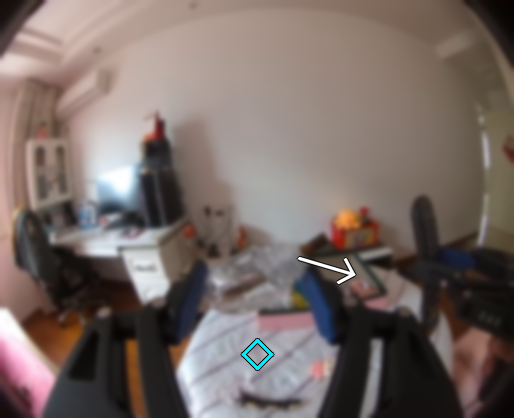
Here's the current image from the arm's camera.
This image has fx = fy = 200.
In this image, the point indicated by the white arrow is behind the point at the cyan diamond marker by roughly 0.7 feet.
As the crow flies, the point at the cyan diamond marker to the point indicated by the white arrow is 1.2 feet.
